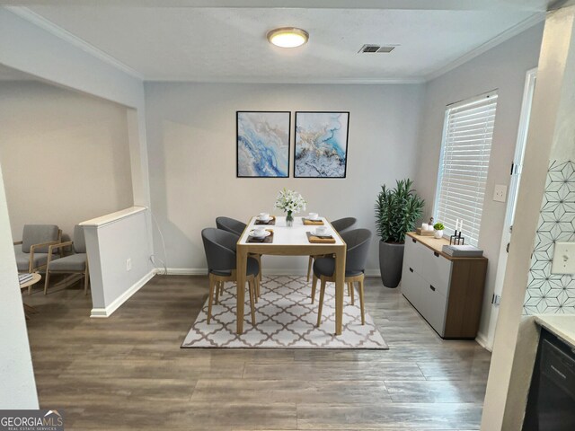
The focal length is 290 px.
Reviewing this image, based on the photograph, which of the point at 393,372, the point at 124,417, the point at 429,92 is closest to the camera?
the point at 124,417

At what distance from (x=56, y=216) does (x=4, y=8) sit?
9.45ft

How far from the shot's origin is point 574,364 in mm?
1059

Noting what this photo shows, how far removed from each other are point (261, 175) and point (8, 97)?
3409 mm

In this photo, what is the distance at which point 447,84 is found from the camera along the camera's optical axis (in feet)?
10.5

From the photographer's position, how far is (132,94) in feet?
11.3

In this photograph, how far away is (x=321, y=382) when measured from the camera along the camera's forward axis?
2.10 m

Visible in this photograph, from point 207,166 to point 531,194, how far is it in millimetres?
3463

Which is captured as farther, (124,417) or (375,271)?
(375,271)

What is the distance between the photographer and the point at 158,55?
2850mm

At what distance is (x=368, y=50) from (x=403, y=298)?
9.00 ft

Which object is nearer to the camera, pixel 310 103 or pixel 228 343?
pixel 228 343

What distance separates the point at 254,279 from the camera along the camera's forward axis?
3025mm

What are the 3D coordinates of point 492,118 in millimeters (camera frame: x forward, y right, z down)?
(2539, 1826, -859)

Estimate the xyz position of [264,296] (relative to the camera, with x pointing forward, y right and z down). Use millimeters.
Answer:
(3439, -276, 980)

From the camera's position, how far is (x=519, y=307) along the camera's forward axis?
125 centimetres

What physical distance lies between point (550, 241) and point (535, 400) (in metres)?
0.70

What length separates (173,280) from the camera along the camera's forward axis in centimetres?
392

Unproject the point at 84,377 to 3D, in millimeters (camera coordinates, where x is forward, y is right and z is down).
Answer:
(2125, -1509, 1207)

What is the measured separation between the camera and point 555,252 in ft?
3.94

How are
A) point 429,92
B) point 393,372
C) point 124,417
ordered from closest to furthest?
point 124,417 → point 393,372 → point 429,92

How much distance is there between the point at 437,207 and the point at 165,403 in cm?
335

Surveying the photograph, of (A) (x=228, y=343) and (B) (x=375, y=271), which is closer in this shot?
(A) (x=228, y=343)
